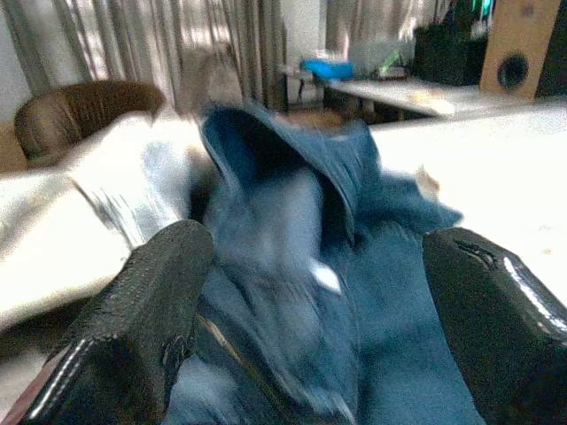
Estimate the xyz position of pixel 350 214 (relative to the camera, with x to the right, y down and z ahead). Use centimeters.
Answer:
(4.4, -0.2, 25.0)

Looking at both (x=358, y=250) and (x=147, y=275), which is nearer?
(x=147, y=275)

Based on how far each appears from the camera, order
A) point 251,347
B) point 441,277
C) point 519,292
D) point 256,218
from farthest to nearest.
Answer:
point 256,218 > point 251,347 > point 441,277 > point 519,292

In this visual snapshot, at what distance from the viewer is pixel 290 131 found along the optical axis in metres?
0.241

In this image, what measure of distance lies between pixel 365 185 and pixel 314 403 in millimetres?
186

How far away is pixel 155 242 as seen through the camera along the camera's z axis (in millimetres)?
82

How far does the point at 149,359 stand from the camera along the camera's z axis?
0.210 ft

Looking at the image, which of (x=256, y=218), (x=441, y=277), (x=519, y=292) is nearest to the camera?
(x=519, y=292)

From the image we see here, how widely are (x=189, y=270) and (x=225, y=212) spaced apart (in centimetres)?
15.9

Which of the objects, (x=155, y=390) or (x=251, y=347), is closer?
(x=155, y=390)

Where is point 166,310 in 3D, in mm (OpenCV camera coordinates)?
(-24, 18, 71)

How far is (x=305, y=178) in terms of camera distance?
0.239m

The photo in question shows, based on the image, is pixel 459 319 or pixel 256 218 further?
pixel 256 218

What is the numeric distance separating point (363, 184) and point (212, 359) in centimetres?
18.6

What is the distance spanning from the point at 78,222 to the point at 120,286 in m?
0.164

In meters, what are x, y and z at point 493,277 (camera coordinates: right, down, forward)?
(0.040, 0.012, 0.069)

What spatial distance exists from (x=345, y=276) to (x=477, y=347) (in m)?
0.178

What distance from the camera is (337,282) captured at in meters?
0.236

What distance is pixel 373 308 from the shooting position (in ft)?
0.760

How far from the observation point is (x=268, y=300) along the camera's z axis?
192 mm

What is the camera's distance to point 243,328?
19.1 centimetres

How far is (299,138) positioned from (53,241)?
6.20 inches

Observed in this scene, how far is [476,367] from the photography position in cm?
7.5
